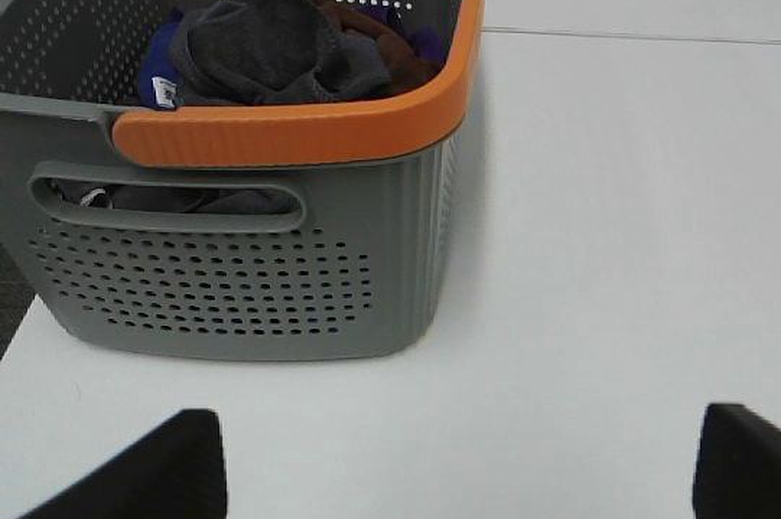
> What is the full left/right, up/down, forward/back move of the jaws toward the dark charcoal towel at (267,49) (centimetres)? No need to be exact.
left: 12, up: 4, forward: 39
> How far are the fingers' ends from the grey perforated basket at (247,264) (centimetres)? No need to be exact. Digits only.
26
